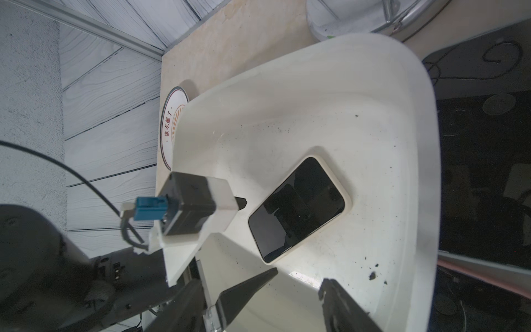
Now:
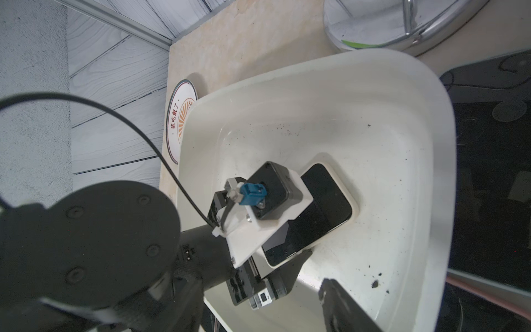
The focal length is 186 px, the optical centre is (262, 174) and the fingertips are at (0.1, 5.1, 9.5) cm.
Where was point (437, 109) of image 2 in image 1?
[417, 87]
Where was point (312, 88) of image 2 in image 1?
[298, 82]
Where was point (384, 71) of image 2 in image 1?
[364, 56]
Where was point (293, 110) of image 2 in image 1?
[283, 107]
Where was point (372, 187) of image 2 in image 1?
[364, 177]
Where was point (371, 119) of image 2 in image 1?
[358, 110]
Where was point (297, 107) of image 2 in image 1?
[286, 103]
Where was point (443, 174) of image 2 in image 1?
[427, 155]
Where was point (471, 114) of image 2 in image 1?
[460, 106]
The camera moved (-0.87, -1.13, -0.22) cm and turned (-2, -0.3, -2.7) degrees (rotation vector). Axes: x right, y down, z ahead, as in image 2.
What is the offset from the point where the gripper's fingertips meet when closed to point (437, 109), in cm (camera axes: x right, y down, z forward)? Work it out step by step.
Same point in image 1: (417, 87)
Lens distortion: small
Without the rotation = (417, 87) rotated by (2, 0.3, 2.7) degrees = (425, 86)
Parallax in y = 86 - 109 = -23 px
Pixels from centre = 86 - 174 = -88 px
Depth = (focal length * move down - pixels from centre * move ahead) / parallax = (186 * (-1.13) - (-88) * (-0.22)) / (-23) = (-210.18 - 19.36) / (-23) = -229.54 / (-23) = 10.0 cm
Right of the camera ≈ 9.4 cm
Down from the camera ≈ -3.3 cm
From the fingertips = (right, down, depth) - fingertips = (9.4, -3.3, 10.0) - (0.1, 5.1, 9.5) = (9.3, -8.4, 0.5) cm
Is that point where the fingertips would close? no
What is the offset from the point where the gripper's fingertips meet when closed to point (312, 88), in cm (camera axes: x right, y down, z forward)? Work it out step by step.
Same point in image 1: (298, 82)
Lens distortion: small
Without the rotation = (298, 82) rotated by (2, 0.3, 2.7) degrees = (304, 76)
Parallax in y = 76 - 88 = -12 px
Pixels from centre = 76 - 174 = -98 px
Depth = (focal length * move down - pixels from centre * move ahead) / parallax = (186 * (-1.13) - (-98) * (-0.22)) / (-12) = (-210.18 - 21.56) / (-12) = -231.74 / (-12) = 19.3 cm
Right of the camera ≈ 5.2 cm
Down from the camera ≈ -8.3 cm
From the fingertips = (right, down, depth) - fingertips = (5.2, -8.3, 19.3) - (0.1, 5.1, 9.5) = (5.1, -13.4, 9.8) cm
Is that point where the fingertips would close? no
